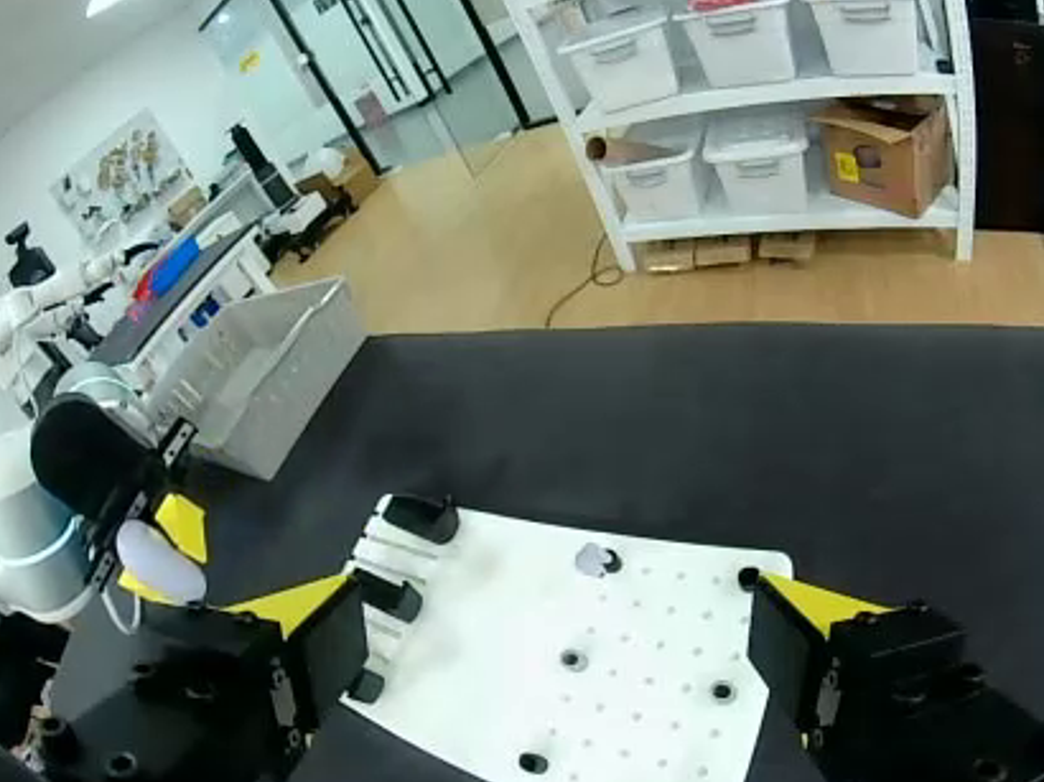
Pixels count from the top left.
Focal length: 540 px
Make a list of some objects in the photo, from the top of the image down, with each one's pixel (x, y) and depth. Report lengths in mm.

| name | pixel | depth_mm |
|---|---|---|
| white plastic storage box | [622, 59] | 1218 |
| white metal shelf | [816, 82] | 1093 |
| cardboard box | [895, 154] | 1148 |
| white plastic storage box | [757, 159] | 1355 |
| cardboard box | [357, 179] | 3742 |
| white plastic storage box | [673, 187] | 1554 |
| white metal shelf | [826, 212] | 1400 |
| cardboard box | [793, 245] | 1546 |
| cardboard box | [724, 248] | 1665 |
| cardboard box | [678, 255] | 1746 |
| gray plastic bin | [255, 375] | 677 |

